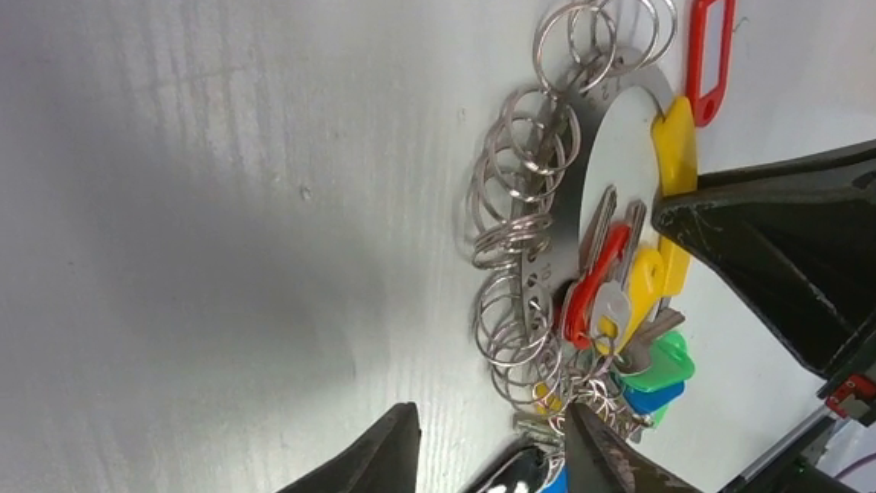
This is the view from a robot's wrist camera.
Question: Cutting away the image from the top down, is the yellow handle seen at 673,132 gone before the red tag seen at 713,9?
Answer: No

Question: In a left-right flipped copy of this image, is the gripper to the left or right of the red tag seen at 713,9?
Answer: Right

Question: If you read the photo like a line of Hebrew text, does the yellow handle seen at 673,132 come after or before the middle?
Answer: Before

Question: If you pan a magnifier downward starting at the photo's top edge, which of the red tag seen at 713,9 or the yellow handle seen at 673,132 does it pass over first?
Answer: The red tag

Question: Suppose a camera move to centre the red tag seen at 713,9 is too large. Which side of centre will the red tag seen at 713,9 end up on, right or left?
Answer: Left

